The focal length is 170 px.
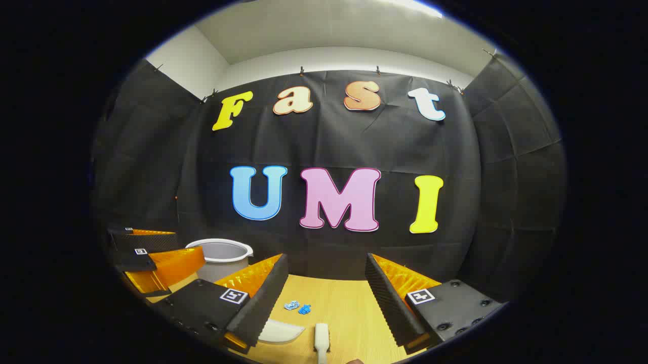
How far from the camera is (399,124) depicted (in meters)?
0.701

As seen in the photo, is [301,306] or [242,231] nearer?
[301,306]

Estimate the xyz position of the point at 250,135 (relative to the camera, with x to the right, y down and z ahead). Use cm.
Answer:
(-42.1, -32.7, 79.9)

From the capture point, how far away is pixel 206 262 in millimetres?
309

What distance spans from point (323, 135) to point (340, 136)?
0.082 metres

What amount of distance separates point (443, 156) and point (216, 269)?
3.462 ft

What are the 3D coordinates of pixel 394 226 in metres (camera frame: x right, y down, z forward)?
(0.304, 0.202, 0.643)

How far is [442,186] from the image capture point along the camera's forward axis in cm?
62.4

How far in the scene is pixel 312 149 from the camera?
750mm

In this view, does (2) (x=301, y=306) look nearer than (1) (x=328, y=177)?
Yes

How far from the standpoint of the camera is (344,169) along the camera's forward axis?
708mm

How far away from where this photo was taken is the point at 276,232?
28.83 inches

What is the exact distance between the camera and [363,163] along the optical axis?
2.289 feet

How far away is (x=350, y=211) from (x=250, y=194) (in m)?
0.503

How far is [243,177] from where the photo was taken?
773 mm

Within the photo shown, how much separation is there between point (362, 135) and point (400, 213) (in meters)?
0.447

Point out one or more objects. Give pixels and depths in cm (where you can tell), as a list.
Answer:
- broom [321,337]
- trash [305,309]
- bin [223,253]: 48.4 cm
- dustpan [279,331]
